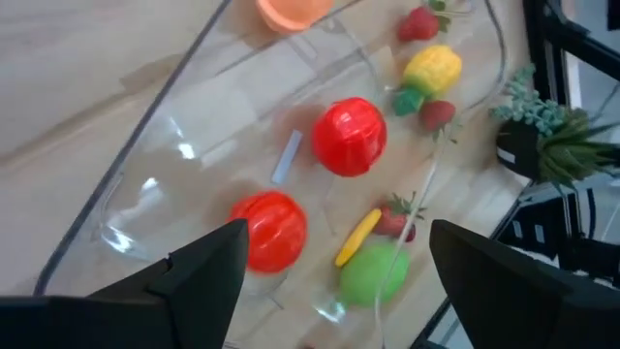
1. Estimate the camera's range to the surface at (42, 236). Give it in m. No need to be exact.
0.17
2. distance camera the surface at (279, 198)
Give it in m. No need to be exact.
0.21
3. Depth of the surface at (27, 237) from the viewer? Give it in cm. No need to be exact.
16
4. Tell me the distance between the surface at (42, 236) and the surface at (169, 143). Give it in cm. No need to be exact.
8
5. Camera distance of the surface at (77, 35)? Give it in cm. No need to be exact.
17
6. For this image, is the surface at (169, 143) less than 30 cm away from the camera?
yes
